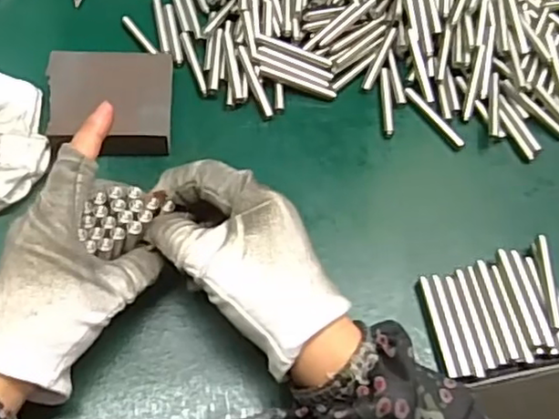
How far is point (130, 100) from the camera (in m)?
0.403
